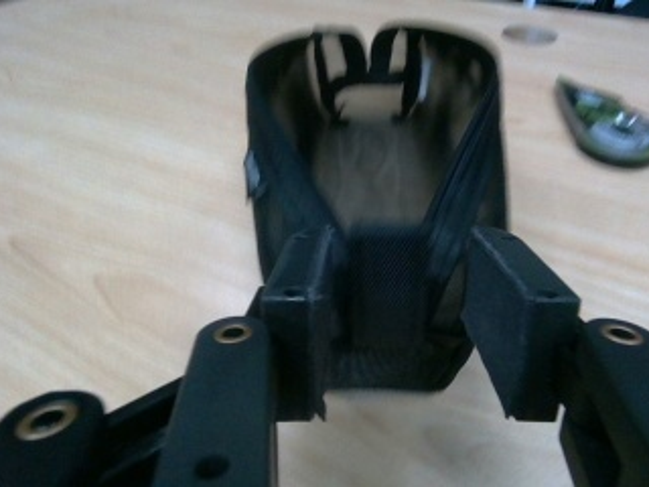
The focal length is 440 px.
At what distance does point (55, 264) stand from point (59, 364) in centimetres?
5.9

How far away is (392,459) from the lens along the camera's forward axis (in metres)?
0.142

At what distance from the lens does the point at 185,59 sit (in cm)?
38.5

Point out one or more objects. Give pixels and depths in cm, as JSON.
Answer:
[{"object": "small green correction-tape dispenser", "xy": [611, 122], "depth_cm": 25.4}, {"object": "pouch", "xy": [384, 153], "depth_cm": 26.7}]

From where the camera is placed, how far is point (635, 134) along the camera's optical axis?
243 mm

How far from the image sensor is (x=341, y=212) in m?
0.230

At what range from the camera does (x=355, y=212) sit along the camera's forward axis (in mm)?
228

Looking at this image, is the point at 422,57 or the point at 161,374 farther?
the point at 422,57

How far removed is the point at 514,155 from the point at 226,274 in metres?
0.182

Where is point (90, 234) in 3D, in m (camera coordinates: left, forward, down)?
(0.118, 0.231, -0.005)

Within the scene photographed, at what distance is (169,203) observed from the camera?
0.245 meters

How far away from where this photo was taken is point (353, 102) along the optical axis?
29.0 cm

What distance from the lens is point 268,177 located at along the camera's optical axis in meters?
0.143

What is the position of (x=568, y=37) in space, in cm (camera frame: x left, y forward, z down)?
(-22.6, 39.0, -19.1)

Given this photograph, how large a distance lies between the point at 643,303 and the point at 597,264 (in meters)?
0.025

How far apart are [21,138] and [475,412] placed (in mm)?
319

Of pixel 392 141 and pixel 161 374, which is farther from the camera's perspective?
pixel 392 141

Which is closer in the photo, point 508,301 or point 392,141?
point 508,301
